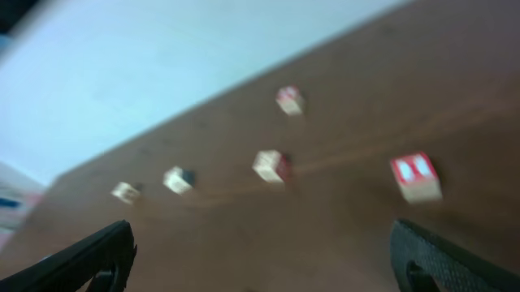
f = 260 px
With a dark bar growing down from the image's top, would the block at (414, 171) stay uncovered longer than the cube at (289, 100)? yes
If a visual-servo error is the block at (414, 171)'s pixel position minus the cube at (289, 100)'s, does the x part of that error point right or left? right
Which way does the block at (414, 171) slide in the picture if it's pulled away from the cube at (289, 100), right or left? right
Moving at the same steady speed straight from the camera, which could the gripper reach first, the cube at (289, 100) or the block at (414, 171)? the block
